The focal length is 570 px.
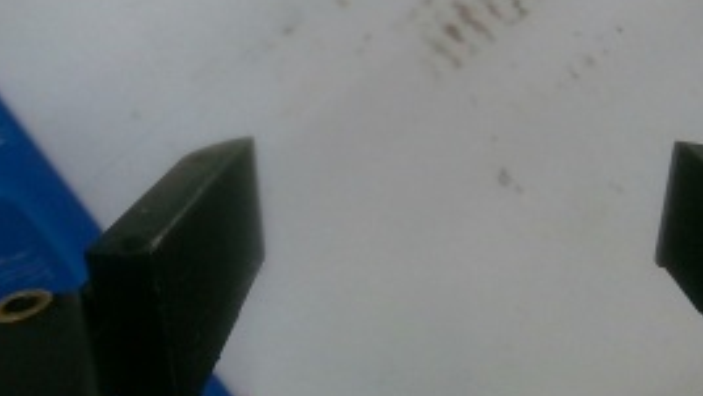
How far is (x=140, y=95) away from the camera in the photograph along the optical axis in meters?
0.312

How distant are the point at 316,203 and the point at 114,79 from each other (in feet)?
0.415

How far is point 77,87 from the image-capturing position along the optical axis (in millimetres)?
315

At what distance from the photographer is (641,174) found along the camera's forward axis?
0.284m

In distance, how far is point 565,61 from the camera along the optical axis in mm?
282

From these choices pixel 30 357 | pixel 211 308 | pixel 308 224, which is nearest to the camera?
pixel 30 357

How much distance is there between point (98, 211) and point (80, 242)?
0.091ft

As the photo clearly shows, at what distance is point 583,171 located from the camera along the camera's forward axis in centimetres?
28.8

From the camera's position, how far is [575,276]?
295 millimetres

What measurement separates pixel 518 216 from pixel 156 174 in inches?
7.63

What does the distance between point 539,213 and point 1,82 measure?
29.6 cm

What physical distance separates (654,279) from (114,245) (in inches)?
11.40

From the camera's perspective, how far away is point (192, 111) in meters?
0.309

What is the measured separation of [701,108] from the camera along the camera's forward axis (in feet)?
0.907

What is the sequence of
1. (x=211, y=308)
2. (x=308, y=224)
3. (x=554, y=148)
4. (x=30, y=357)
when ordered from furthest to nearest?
(x=308, y=224), (x=554, y=148), (x=211, y=308), (x=30, y=357)

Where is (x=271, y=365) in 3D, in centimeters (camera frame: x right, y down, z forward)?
(-4.2, 9.0, 32.0)

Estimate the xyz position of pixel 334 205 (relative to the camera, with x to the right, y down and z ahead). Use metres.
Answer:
(-0.008, 0.004, 0.306)

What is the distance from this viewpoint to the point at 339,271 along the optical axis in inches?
12.18

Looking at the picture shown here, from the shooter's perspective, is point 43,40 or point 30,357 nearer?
point 30,357

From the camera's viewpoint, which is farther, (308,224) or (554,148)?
(308,224)

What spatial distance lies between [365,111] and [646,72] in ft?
0.484

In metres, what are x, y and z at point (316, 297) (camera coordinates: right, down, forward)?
(-0.018, 0.053, 0.313)
